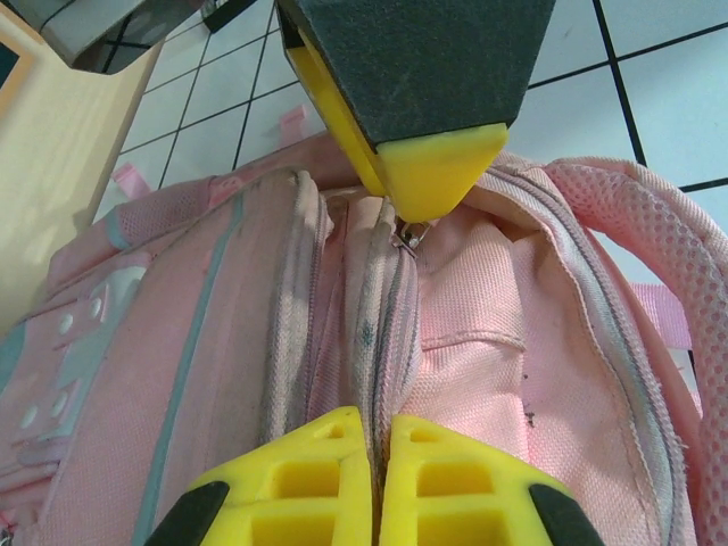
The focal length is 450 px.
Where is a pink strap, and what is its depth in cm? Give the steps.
Pixel: (663, 307)
Edge pixels: (649, 284), (687, 348)
Size in the image = √((687 − 649)² + (348 − 284)²) = 74 px
Real size ≈ 3.2 cm
Distance from the camera = focal length × real size / size in the image = 450 × 3.2 / 74 = 19.5 cm
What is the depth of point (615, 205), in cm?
12.3
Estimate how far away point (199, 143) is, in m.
0.45
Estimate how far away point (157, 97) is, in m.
0.55
